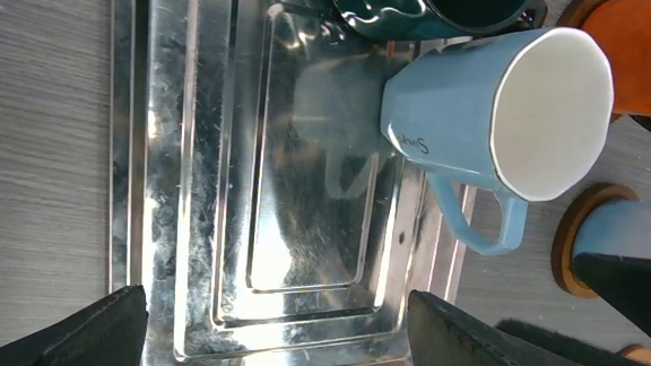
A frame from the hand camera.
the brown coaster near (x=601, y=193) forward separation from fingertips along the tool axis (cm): 22.4
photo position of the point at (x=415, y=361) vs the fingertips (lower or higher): lower
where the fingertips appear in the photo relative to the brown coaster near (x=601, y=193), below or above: below
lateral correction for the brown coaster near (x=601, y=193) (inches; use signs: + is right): +11.2
